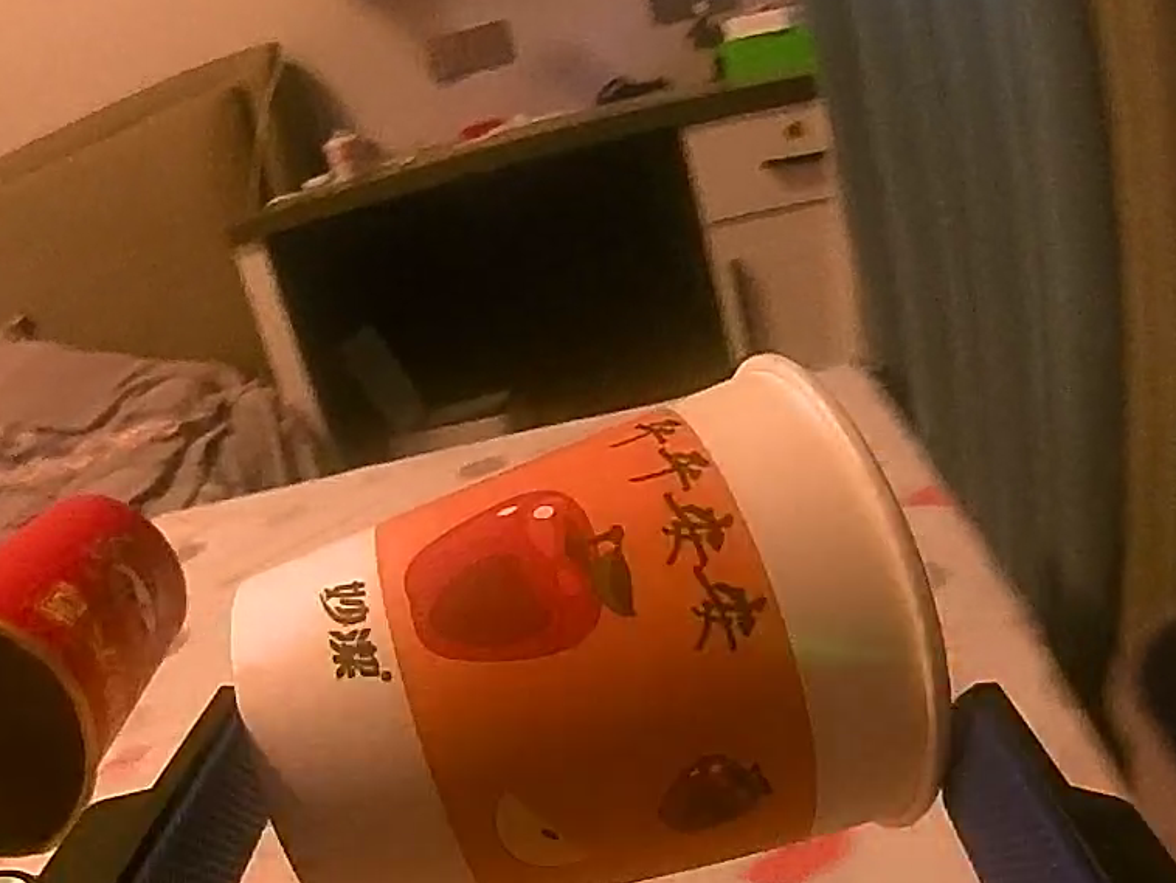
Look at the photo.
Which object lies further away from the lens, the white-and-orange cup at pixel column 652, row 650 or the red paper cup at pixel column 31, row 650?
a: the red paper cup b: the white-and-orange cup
a
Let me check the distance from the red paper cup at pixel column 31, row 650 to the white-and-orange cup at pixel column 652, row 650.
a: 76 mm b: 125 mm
b
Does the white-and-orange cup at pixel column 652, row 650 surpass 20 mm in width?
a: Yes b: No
a
